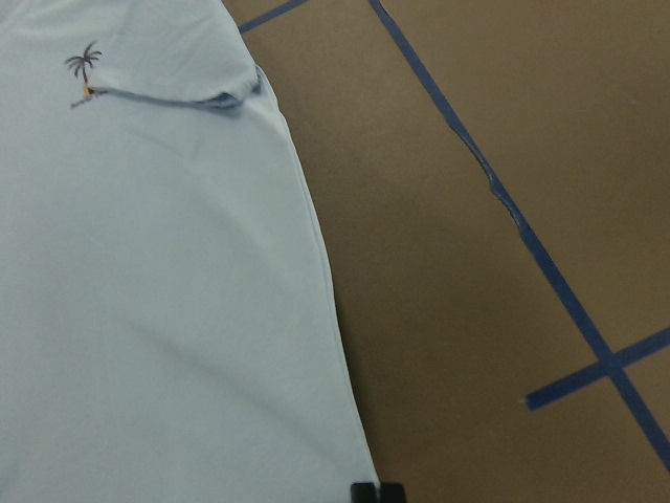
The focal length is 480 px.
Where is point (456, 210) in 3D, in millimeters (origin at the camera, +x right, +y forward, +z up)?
(90, 362, 30)

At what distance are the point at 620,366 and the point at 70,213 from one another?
439mm

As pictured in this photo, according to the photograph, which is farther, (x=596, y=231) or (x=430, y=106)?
(x=430, y=106)

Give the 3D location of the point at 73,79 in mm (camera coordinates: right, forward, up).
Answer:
(-259, 477, 168)

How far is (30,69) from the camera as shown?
492 millimetres

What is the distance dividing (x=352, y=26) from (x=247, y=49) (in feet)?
0.32

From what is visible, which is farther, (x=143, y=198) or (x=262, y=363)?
(x=143, y=198)

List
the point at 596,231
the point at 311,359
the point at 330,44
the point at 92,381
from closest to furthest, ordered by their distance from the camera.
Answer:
1. the point at 311,359
2. the point at 596,231
3. the point at 92,381
4. the point at 330,44

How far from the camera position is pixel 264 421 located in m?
0.32

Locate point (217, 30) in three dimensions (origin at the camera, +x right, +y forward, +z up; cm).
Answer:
(-10.6, 43.2, 19.6)

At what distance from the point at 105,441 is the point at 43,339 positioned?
101 millimetres

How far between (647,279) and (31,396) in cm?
45.2

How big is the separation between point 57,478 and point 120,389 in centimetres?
7.3

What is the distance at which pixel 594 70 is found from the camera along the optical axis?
14.96 inches

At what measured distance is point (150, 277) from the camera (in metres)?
0.38

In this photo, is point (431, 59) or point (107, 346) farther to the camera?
point (431, 59)

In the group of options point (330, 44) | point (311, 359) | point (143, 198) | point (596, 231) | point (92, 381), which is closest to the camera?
point (311, 359)

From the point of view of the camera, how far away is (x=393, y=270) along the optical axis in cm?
35.4

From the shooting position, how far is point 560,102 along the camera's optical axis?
14.79 inches

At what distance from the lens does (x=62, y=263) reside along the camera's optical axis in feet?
1.32

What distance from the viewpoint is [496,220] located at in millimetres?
353

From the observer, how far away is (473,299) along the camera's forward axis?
1.108 feet

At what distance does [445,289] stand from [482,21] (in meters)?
0.24
